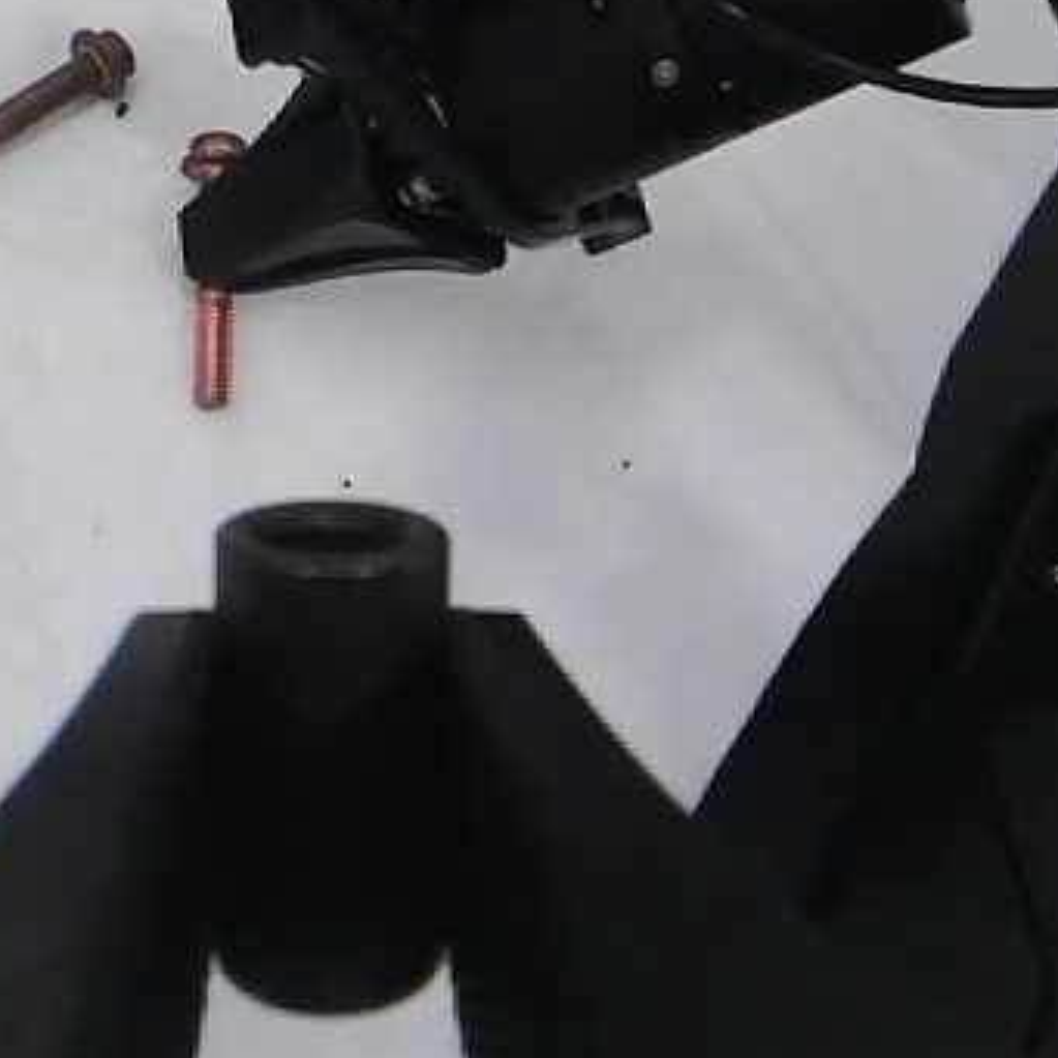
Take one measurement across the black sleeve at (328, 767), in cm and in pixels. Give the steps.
Physical size ≈ 3.6 cm
Opposite edges: (328, 501), (328, 1016)
Size in pixels = 1016 - 501 = 515 px
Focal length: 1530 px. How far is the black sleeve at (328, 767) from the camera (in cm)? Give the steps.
Distance = focal length × physical size / size in pixels = 1530 × 3.6 / 515 = 10.7 cm
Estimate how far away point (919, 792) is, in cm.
41.8
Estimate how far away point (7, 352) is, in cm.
37.3
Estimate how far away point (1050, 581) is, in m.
0.465
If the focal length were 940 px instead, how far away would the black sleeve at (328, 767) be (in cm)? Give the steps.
Distance = focal length × physical size / size in pixels = 940 × 3.6 / 515 = 6.6 cm
